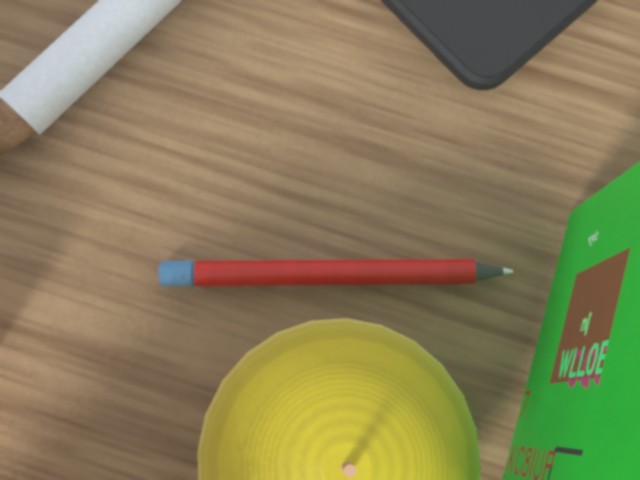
The pen @ <326, 272> lies at roughly 23.1 cm from the camera.
Comparing the surface at <508, 158> and the surface at <383, 378>, the smaller distance from the camera belongs to the surface at <383, 378>.
Given the surface at <426, 452> and the surface at <409, 18>, the farther one from the lens is the surface at <409, 18>.
The camera is separated from the surface at <153, 254> by 23.8 cm.
